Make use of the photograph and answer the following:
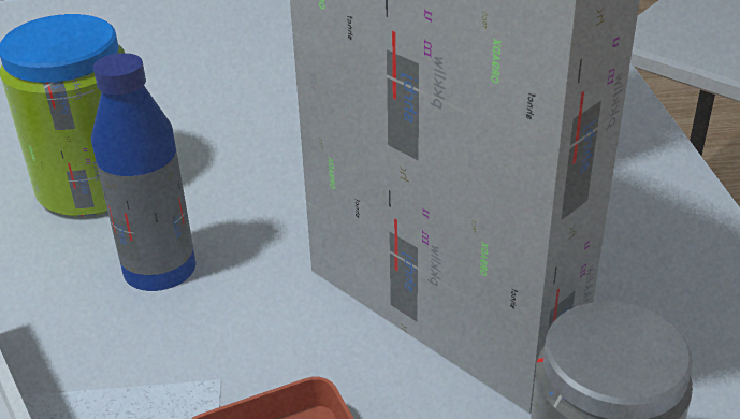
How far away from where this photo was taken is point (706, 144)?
6.511ft

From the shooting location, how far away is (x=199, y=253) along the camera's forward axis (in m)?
0.714

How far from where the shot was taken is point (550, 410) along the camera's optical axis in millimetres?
476

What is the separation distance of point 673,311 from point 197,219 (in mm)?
357

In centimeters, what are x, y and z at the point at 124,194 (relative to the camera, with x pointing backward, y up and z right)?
(-63.2, 0.9, -16.0)

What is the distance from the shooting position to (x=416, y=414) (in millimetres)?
584

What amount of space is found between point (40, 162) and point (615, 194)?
1.443ft

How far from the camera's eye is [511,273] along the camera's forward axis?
535 mm

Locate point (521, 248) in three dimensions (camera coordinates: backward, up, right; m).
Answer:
(-0.520, -0.021, 0.082)

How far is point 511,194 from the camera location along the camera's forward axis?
50.6 cm

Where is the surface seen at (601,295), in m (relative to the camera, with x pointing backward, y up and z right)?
(-0.665, -0.060, 0.160)

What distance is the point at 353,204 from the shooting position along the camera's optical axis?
617mm

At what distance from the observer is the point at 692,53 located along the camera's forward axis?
133.6 cm

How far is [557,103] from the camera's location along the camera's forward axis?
1.493ft
